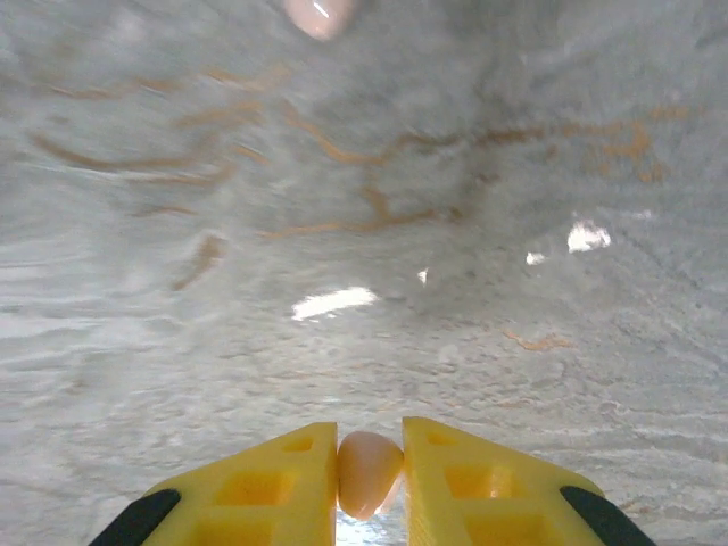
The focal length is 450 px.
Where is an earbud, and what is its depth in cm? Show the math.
Location: (367, 472)
Endpoints: (371, 432), (371, 515)
Size in pixels = 515 - 432 = 83 px
Physical size: about 1.6 cm
Distance from the camera = focal length * physical size / size in pixels = 450 * 1.6 / 83 = 8.7 cm
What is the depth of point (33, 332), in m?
0.146
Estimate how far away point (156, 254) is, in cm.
11.9
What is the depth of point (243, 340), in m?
0.128
